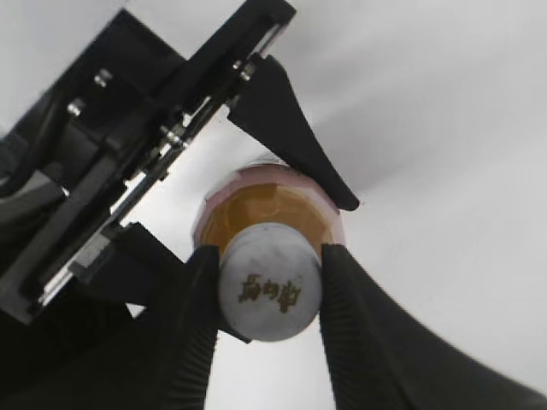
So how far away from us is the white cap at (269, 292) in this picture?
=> Approx. 4.2 in.
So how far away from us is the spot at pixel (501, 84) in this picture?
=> Approx. 12.4 in.
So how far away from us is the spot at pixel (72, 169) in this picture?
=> Approx. 5.4 in.
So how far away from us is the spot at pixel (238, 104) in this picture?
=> Approx. 6.4 in.
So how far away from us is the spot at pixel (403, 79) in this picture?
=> Approx. 12.6 in.
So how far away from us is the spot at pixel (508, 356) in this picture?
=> Approx. 13.3 in.
